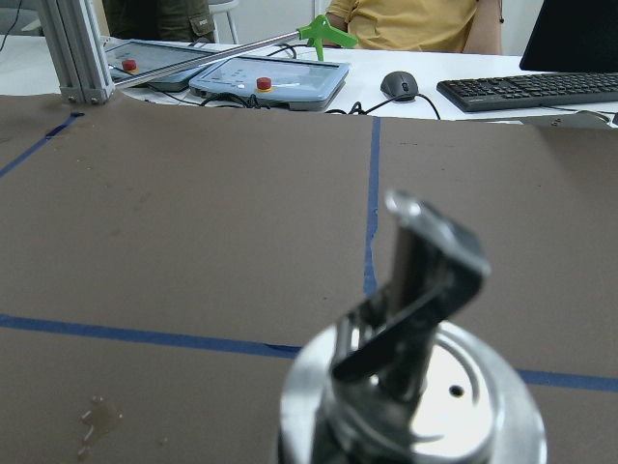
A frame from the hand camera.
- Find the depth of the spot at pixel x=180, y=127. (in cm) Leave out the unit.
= 57.9
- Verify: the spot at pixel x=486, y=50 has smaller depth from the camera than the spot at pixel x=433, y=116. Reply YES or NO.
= NO
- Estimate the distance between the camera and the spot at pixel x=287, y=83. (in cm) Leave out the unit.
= 91.9
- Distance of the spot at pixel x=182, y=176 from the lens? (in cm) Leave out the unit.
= 48.0
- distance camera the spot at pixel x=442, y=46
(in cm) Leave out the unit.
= 130.0
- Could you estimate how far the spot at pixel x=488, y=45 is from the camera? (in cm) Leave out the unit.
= 124.1
